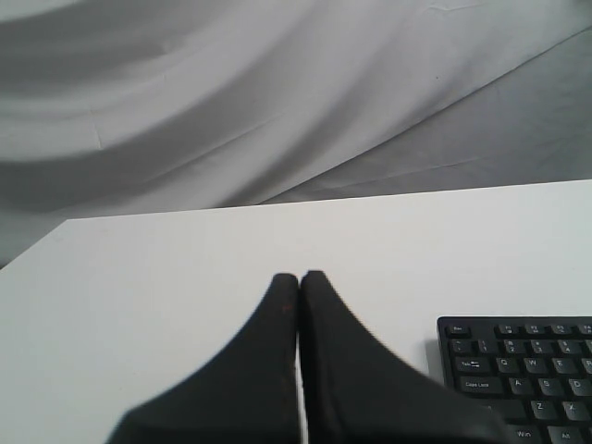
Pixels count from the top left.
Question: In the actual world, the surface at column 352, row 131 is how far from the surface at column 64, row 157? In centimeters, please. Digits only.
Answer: 69.3

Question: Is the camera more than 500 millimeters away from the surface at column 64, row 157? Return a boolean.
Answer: True

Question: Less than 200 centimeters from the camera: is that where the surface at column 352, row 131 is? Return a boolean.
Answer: True

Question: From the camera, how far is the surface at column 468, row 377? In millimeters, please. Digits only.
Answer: 321

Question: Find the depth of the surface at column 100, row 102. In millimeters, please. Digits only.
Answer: 1052

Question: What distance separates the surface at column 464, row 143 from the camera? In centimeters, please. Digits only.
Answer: 109.6

